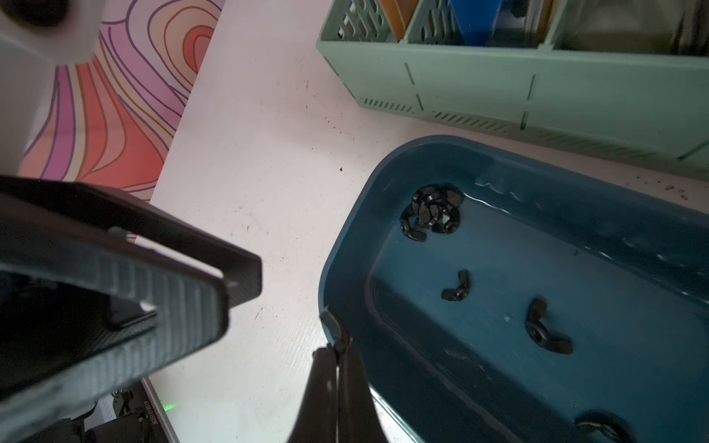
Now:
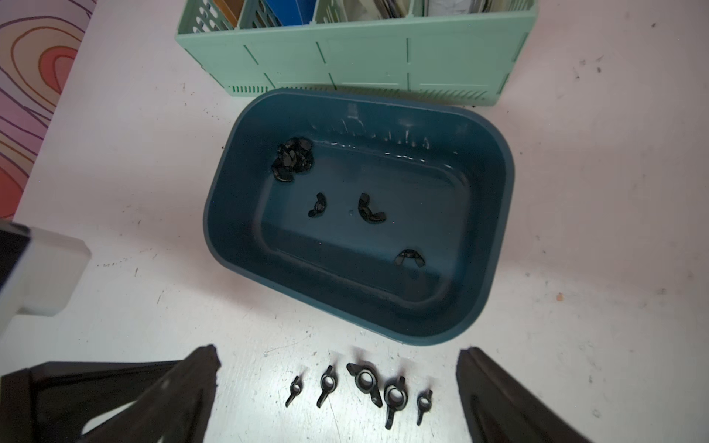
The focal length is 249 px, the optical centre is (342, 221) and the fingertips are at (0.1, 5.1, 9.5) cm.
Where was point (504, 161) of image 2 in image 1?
out of view
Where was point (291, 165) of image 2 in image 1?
[428, 223]
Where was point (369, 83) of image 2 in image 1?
[593, 135]
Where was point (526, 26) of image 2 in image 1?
out of view
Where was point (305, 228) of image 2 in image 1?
[433, 309]
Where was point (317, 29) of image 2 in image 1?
[548, 58]
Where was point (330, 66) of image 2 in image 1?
[536, 104]
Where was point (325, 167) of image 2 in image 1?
[478, 236]
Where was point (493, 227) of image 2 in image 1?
out of view
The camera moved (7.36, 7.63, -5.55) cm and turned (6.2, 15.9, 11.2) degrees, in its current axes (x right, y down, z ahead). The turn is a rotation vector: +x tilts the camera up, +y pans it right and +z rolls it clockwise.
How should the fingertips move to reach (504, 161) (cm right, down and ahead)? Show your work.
Same point in image 1: out of view, so can't triangulate
Depth ≈ 17.0 cm
Right of the camera ≈ 11.1 cm
Down from the camera ≈ -3.8 cm
Offset = (right, down, depth) − fingertips = (11.1, -3.8, 17.0) − (0.1, 5.1, 9.5) = (11.0, -8.9, 7.5) cm
Between the fingers? no
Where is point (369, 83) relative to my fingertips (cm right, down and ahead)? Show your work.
Same point in image 1: (593, 135)
Lens distortion: small
With the camera's turn undone = (593, 135) rotated by (-6.2, -15.9, -11.2) degrees = (463, 146)
Disparity in x = 463 − 369 = 94 px
Pixels from centre = 463 − 342 = 121 px
Depth = (focal length × move right − pixels from centre × move ahead) ÷ disparity = (249 × 7.36 − 121 × (-5.55)) ÷ 94 = (1832.64 − (-671.55)) ÷ 94 = 2504.19 ÷ 94 = 26.6 cm
Right of the camera ≈ 2.9 cm
Down from the camera ≈ -13.8 cm
Offset = (right, down, depth) − fingertips = (2.9, -13.8, 26.6) − (0.1, 5.1, 9.5) = (2.8, -18.9, 17.1) cm
Between the fingers? no
